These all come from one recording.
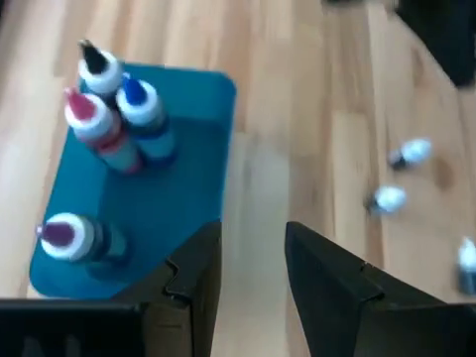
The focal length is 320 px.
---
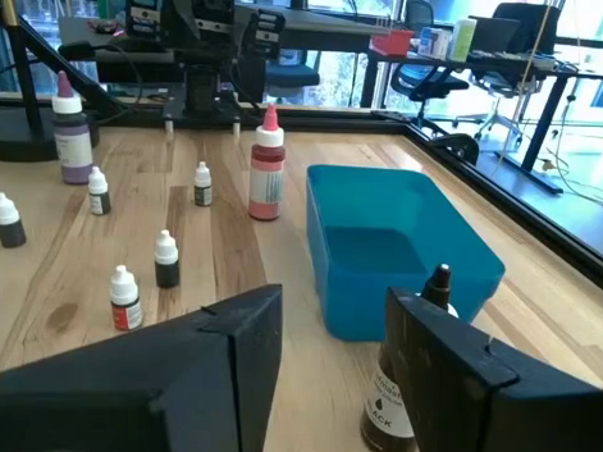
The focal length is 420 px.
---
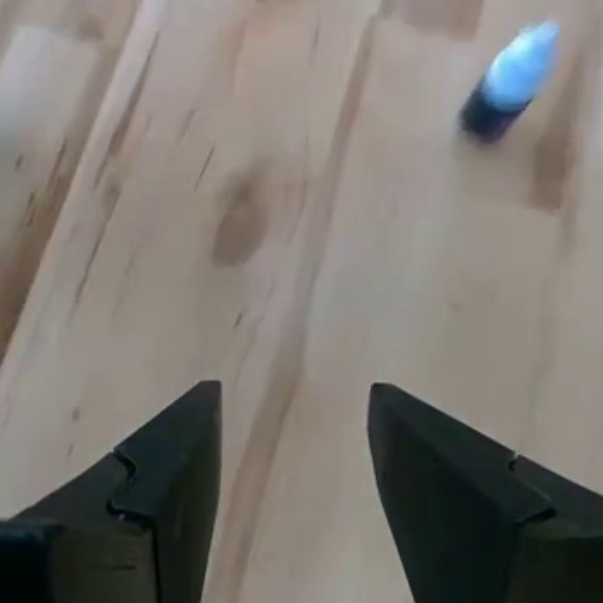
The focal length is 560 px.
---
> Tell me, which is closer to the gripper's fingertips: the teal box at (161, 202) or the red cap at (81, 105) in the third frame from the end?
the red cap
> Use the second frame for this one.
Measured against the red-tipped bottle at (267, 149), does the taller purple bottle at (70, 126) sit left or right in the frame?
left
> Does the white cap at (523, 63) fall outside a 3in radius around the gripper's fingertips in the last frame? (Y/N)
Y
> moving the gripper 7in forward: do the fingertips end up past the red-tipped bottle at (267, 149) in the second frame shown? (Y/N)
N
